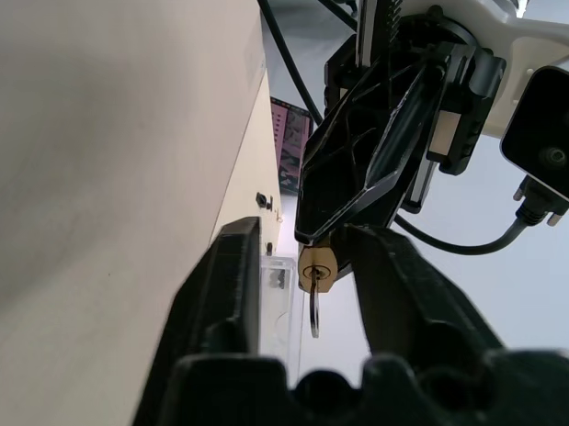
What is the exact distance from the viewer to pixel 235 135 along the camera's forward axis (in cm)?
48.4

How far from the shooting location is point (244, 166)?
0.526 meters

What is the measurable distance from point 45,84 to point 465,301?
19.2 cm

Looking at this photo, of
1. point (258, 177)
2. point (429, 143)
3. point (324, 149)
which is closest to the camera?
point (324, 149)

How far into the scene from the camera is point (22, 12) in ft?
0.502

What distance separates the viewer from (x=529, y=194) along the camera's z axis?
0.152m

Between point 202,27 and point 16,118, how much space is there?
23.8 cm

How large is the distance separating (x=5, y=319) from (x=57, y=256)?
3.6 centimetres

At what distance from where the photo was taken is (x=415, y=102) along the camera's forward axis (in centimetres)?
12.0

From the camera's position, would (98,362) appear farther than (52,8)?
Yes

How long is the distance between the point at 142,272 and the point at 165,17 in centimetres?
19.1

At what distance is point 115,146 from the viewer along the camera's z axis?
221 mm

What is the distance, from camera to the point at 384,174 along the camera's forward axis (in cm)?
10.5

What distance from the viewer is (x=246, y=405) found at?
0.052 meters

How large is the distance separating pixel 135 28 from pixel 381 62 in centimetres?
18.8

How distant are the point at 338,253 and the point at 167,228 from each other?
0.223 m

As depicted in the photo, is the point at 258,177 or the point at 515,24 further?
the point at 258,177

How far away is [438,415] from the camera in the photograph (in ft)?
0.164

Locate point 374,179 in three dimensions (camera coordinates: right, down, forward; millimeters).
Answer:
(26, -10, 103)

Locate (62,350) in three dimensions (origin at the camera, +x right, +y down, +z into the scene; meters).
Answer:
(-0.115, 0.072, 0.185)

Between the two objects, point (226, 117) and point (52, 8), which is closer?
point (52, 8)

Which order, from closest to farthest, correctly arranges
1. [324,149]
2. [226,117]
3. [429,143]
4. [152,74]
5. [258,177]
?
[324,149] → [429,143] → [152,74] → [226,117] → [258,177]

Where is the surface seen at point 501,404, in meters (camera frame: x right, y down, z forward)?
(0.031, 0.028, 0.052)
